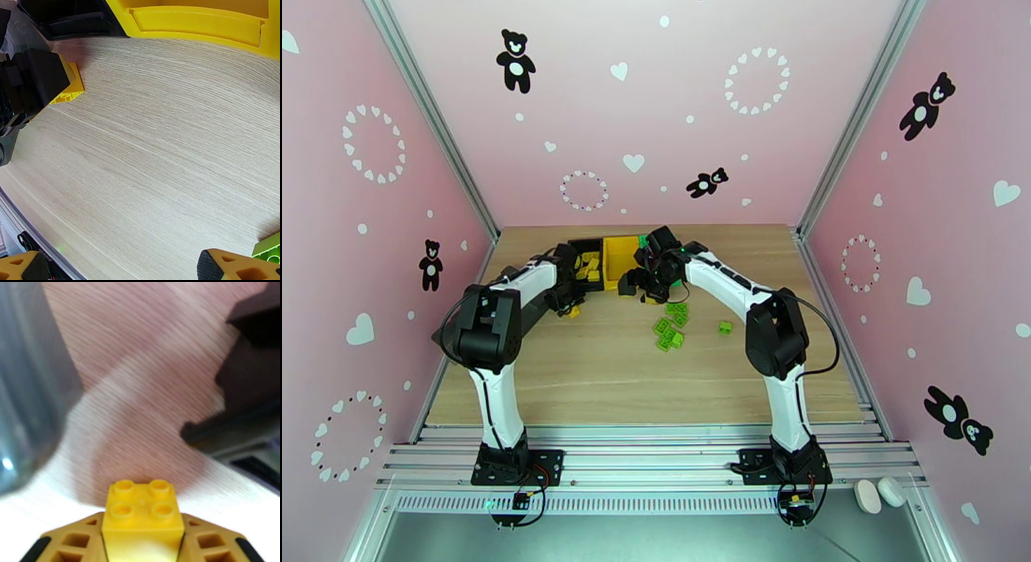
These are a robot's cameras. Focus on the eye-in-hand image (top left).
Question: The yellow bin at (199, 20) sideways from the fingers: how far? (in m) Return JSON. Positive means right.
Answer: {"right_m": 0.048}

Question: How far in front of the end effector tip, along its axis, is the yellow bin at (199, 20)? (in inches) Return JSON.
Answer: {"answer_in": 3.4}

